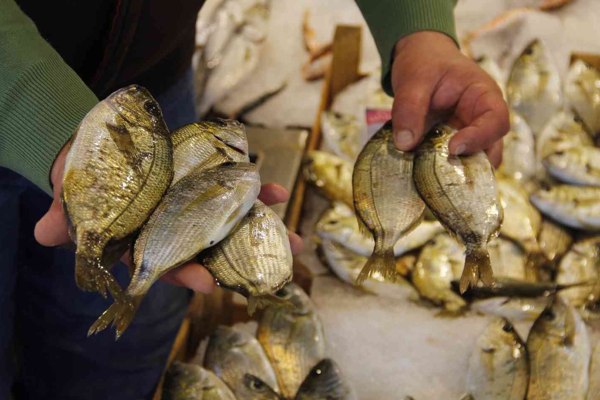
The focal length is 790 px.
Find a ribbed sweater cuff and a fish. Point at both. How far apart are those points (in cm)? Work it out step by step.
Ribbed sweater cuff: at (37, 119), depth ≈ 63.7 cm
Fish: at (113, 179), depth ≈ 61.2 cm
Difference across the image ≈ 8.3 cm
Depth difference = 63.7 − 61.2 = 2.5 cm
Distance = √(difference across the image² + depth difference²) = √(8.3² + 2.5²) = 8.7 cm
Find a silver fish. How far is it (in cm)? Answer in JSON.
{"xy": [185, 229], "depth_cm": 62.8}
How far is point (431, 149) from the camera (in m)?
0.760
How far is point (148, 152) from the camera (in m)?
0.631
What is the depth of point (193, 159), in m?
0.696
